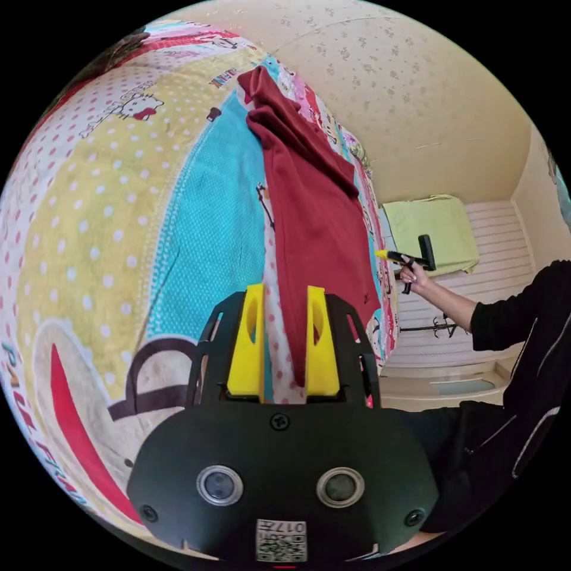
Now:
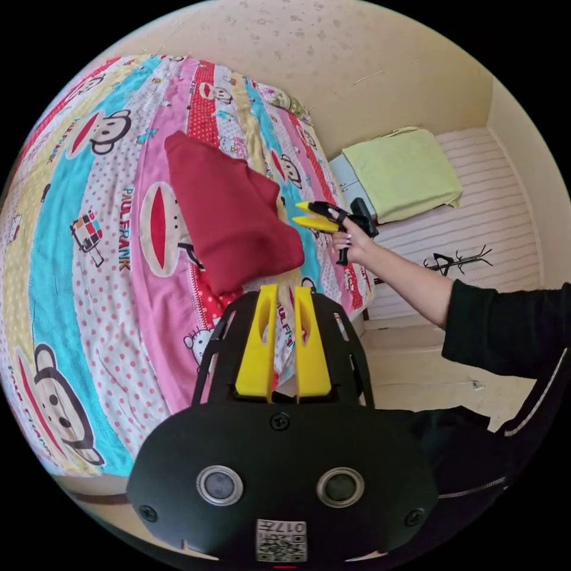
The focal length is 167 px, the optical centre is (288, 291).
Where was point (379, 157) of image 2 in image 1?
[413, 218]
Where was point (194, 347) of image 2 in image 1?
hidden
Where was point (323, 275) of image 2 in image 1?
[381, 317]
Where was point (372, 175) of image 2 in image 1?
[404, 233]
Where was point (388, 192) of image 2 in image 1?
[415, 251]
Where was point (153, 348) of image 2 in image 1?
hidden
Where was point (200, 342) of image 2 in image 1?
hidden
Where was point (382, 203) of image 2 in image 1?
hidden
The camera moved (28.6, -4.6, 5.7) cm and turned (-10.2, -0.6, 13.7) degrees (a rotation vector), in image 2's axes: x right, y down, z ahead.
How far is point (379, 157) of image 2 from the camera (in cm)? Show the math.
Same point in image 1: (413, 218)
Lens distortion: too large to triangulate
Estimated depth: about 136.4 cm
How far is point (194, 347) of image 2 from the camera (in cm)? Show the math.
Same point in image 1: hidden, so can't triangulate
Estimated depth: about 24.2 cm
